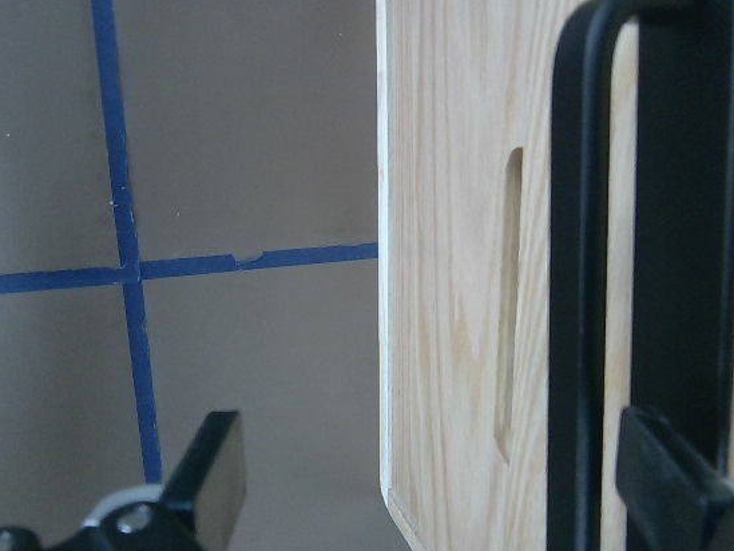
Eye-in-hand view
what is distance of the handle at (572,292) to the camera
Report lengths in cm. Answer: around 13.0cm
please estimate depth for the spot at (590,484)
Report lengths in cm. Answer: around 13.5cm
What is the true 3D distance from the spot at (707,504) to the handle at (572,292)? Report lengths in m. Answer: around 0.046m
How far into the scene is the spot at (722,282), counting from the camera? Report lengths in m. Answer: around 0.131m
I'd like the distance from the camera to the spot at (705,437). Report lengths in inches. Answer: around 5.4in
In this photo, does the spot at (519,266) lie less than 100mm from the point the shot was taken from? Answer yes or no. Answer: no
